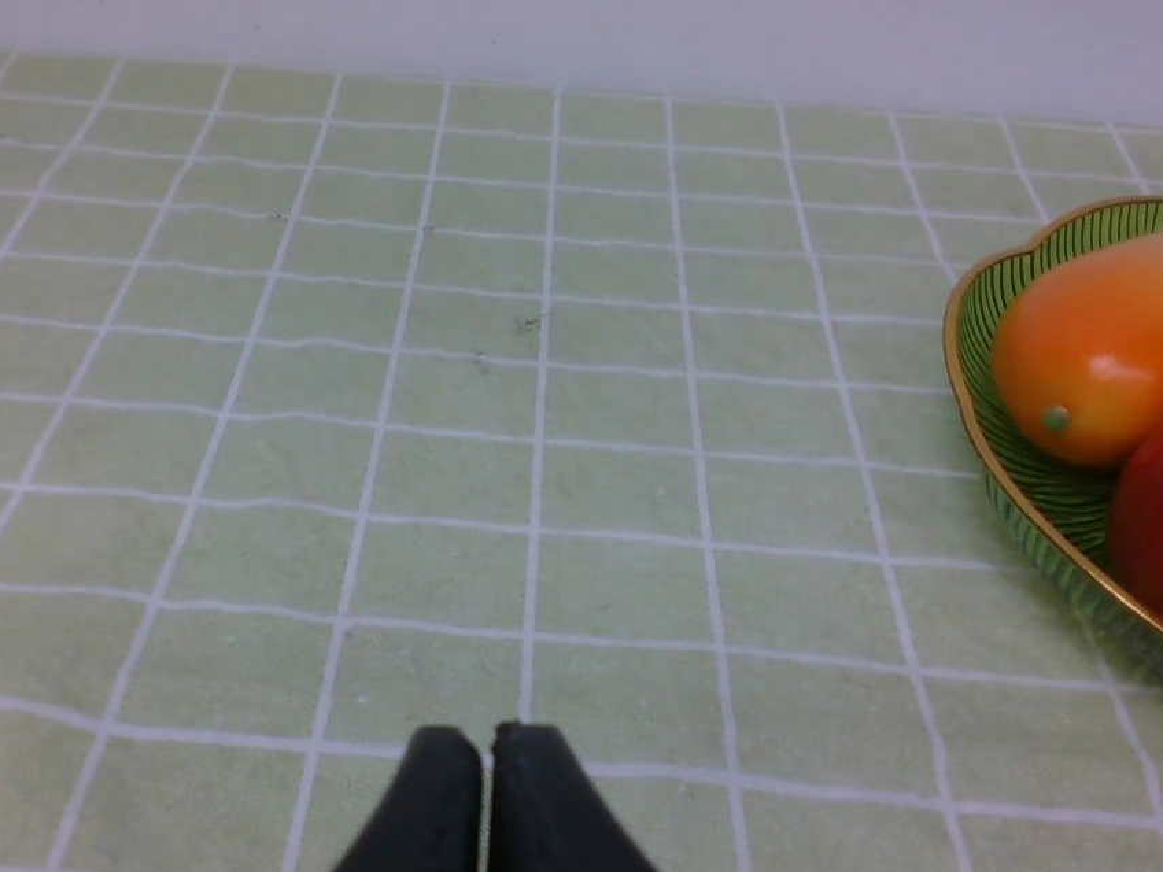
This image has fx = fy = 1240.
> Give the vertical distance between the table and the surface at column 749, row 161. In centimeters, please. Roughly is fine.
~0 centimeters
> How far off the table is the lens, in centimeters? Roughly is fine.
~25 centimeters
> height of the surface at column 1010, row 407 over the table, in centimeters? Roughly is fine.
~3 centimeters
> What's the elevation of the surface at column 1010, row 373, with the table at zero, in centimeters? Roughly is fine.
~4 centimeters
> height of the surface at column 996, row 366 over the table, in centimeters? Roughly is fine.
~4 centimeters
